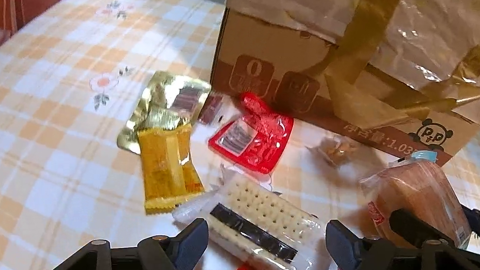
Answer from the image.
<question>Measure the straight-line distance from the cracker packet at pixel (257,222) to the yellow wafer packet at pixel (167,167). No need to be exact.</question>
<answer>about 8 centimetres</answer>
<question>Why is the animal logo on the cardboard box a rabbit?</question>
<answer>It's a panda, not a rabbit.</answer>
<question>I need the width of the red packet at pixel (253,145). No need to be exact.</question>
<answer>about 5 centimetres</answer>
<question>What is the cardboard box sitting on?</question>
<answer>A checked tablecloth with flowers.</answer>
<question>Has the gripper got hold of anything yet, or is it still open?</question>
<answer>It looks open, with nothing clearly gripped.</answer>
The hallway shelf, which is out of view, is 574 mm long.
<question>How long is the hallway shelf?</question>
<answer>574 mm</answer>
